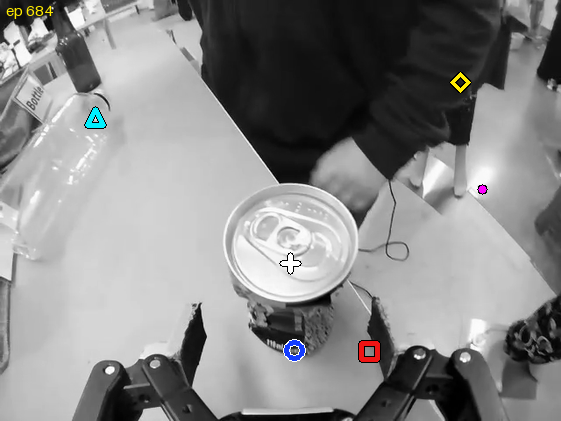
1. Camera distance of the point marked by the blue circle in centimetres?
18.3 centimeters
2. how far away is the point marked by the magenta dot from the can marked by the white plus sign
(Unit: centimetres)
161.6 centimeters
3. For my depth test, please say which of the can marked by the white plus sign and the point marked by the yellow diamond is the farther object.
the point marked by the yellow diamond
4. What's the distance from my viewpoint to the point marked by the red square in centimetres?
18.9 centimeters
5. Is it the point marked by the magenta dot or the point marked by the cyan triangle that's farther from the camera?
the point marked by the magenta dot
